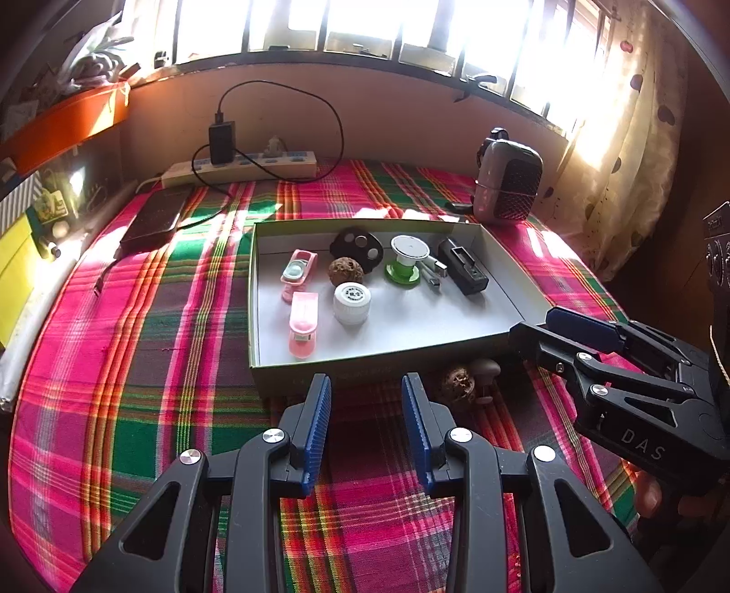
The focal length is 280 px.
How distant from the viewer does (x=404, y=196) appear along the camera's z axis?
39.7 centimetres

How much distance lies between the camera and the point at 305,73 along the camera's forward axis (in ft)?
1.161

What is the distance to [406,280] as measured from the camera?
0.800 ft

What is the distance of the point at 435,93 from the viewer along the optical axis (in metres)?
0.417

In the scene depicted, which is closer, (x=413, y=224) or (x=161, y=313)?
(x=161, y=313)

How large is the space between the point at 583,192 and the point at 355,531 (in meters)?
0.859

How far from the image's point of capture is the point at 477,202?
0.360 m

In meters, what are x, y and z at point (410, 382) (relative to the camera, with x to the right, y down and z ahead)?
(0.018, 0.029, 0.109)

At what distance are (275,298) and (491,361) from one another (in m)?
0.164

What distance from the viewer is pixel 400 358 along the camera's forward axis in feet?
0.514

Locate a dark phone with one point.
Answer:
(158, 219)

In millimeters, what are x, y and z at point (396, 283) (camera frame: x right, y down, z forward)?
(27, -23, 244)

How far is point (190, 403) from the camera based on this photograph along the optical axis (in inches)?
5.64

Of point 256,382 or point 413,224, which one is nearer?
point 256,382

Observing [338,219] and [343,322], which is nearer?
[343,322]

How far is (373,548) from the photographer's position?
0.105 m

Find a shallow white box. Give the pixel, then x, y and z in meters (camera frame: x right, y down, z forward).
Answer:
(511,292), at (0.147, -0.018, 0.255)

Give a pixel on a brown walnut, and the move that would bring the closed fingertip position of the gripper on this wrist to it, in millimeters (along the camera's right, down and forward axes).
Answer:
(346, 271), offset (-14, -64, 80)

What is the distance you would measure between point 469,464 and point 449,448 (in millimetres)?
10

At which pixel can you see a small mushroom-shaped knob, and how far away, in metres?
(485, 370), 0.169 metres

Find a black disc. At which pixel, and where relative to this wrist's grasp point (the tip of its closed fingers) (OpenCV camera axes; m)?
[358,246], offset (-0.005, -0.090, 0.111)

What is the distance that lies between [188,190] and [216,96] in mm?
211

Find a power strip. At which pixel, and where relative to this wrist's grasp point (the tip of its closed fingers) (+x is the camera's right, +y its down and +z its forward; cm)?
[242,166], offset (-18.2, -24.9, 22.2)
